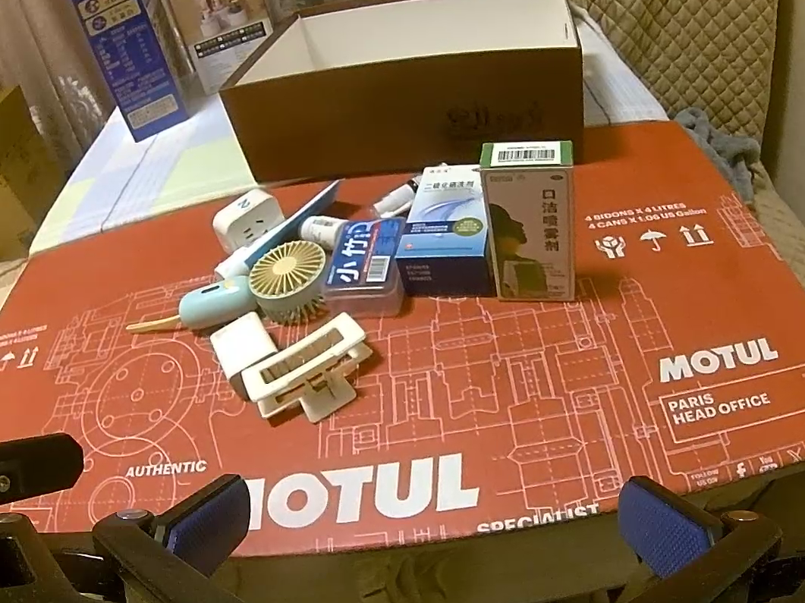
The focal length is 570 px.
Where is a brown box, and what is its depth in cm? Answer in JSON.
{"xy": [387, 82], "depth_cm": 45.9}
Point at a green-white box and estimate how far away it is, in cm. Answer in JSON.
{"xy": [526, 177], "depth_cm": 32.1}
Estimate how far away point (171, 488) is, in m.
0.345
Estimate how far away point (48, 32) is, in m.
1.331
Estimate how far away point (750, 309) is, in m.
0.361
